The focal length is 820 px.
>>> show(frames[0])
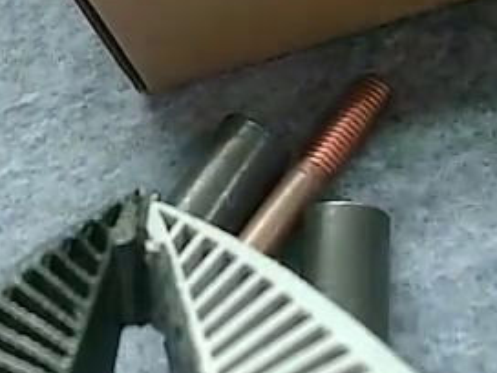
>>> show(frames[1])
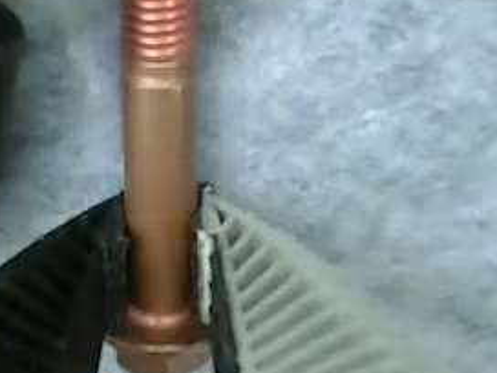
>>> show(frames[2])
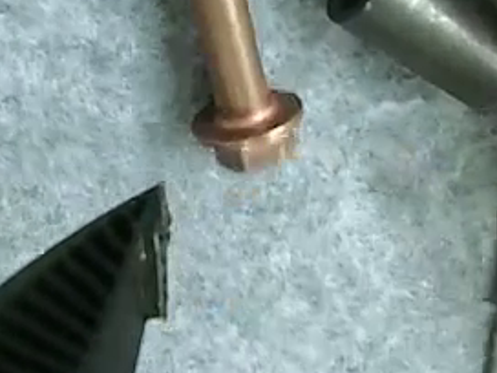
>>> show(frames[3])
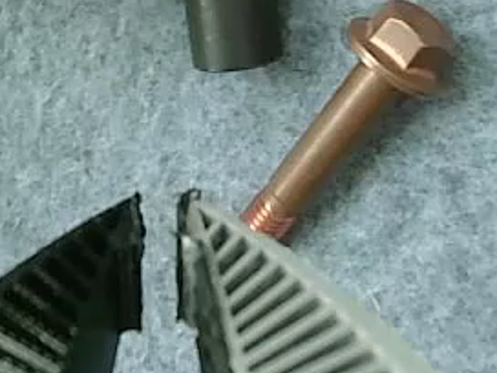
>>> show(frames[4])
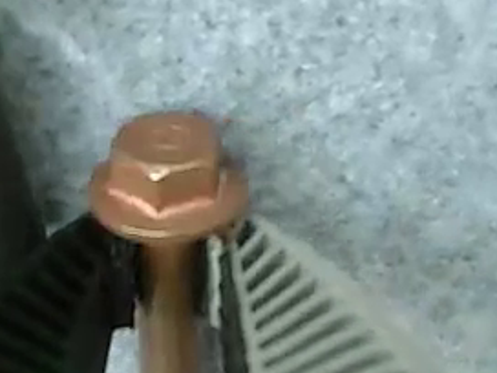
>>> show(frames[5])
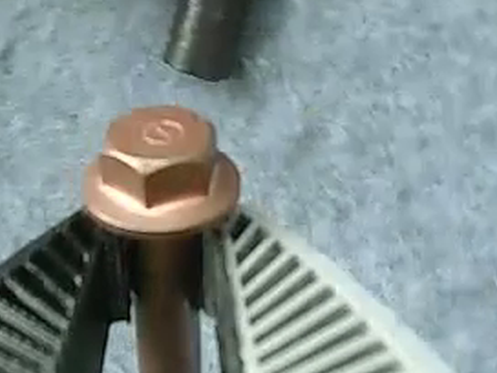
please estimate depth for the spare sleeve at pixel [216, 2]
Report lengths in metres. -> Its depth is about 0.198 meters.
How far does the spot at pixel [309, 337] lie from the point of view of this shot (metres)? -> Looks like 0.096 meters.
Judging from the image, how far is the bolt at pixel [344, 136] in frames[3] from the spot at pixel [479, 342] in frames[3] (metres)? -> Around 0.053 meters, point to point.
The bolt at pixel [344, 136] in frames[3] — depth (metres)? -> The bolt at pixel [344, 136] in frames[3] sits about 0.159 meters away.
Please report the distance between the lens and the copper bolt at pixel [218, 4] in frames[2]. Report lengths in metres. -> Looks like 0.140 meters.
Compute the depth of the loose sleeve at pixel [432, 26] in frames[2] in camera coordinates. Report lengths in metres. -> The loose sleeve at pixel [432, 26] in frames[2] sits about 0.142 meters away.
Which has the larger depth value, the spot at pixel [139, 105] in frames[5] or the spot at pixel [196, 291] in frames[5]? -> The spot at pixel [139, 105] in frames[5] is further away.
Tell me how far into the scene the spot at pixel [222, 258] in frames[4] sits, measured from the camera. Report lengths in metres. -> Roughly 0.114 meters from the viewpoint.
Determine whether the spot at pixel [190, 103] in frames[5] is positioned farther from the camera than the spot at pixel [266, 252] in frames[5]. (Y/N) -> Y.
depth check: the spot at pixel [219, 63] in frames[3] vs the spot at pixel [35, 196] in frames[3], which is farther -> That's the spot at pixel [35, 196] in frames[3].
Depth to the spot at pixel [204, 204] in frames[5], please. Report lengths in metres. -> Estimated at 0.106 meters.
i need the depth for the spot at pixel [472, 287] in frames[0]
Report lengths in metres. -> Roughly 0.174 meters from the viewpoint.
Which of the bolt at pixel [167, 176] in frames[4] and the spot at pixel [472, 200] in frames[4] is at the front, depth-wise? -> The bolt at pixel [167, 176] in frames[4], by the look of it.
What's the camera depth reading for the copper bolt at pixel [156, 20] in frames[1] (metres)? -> 0.098 meters.
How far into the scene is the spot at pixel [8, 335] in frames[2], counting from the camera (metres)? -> The camera is 0.099 meters from the spot at pixel [8, 335] in frames[2].
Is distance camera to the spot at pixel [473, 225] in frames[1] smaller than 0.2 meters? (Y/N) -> Y.
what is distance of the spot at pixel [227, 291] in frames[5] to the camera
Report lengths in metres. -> Maybe 0.104 meters.
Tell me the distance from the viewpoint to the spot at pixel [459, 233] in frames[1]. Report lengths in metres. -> That's 0.133 meters.
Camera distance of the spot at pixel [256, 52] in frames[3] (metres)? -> It's 0.152 meters away.
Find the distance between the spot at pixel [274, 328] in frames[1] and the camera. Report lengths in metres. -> 0.098 meters or so.
